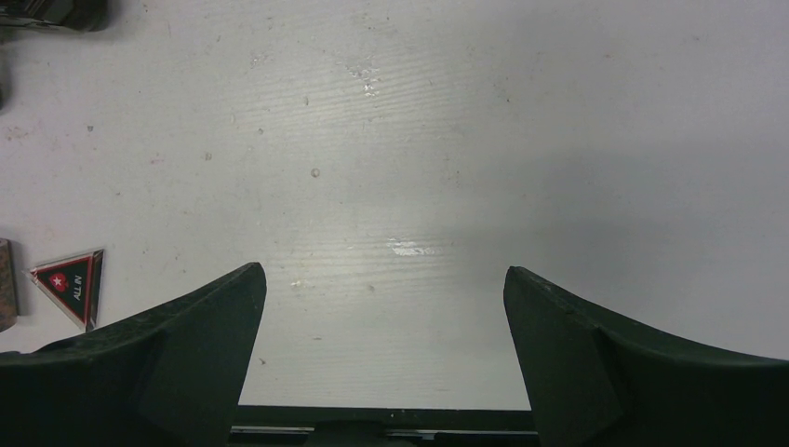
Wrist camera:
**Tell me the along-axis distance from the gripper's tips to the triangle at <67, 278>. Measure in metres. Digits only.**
0.084

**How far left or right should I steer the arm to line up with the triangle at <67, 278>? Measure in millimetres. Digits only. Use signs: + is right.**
-248

